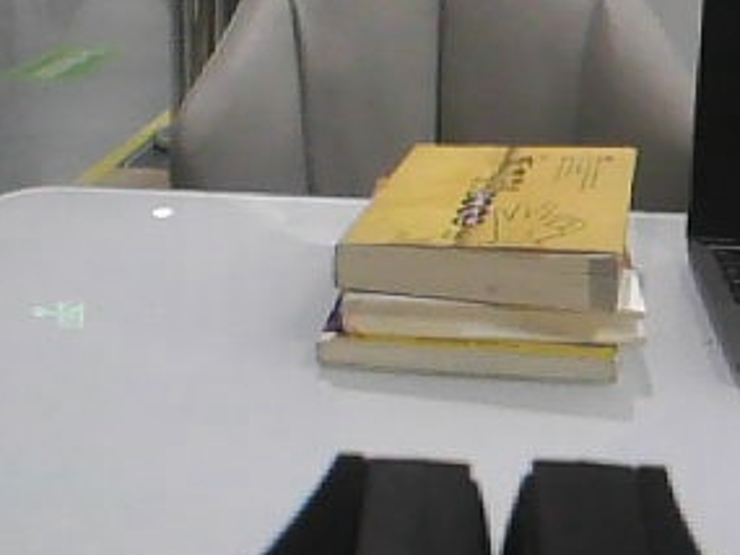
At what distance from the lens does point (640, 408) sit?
610mm

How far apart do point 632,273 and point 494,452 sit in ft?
0.520

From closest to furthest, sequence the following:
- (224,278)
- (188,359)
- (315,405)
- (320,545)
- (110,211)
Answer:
(320,545), (315,405), (188,359), (224,278), (110,211)

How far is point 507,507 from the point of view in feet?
1.733

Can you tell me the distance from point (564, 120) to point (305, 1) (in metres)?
0.258

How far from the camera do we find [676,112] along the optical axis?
1.087 m

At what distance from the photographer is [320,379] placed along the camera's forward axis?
0.643 meters

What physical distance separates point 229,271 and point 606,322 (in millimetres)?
261

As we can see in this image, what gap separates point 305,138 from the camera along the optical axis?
1.151 metres

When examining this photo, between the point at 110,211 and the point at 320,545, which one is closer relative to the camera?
the point at 320,545

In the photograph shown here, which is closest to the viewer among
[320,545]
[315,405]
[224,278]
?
[320,545]

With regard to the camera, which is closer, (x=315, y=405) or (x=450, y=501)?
(x=450, y=501)

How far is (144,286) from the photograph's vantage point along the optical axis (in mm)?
767

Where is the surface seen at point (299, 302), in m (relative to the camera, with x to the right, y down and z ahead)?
(-0.040, 0.014, 0.744)

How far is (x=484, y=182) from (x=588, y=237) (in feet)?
0.383

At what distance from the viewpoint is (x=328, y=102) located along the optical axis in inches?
45.49

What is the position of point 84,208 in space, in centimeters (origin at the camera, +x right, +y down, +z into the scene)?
(-19.5, -4.8, 90.5)

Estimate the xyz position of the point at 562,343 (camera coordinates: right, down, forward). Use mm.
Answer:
(97, 33, 635)

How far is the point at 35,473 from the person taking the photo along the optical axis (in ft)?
1.834

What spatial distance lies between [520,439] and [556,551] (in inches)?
19.37

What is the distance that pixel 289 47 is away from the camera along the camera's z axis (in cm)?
113.6

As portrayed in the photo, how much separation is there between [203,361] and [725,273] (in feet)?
1.049
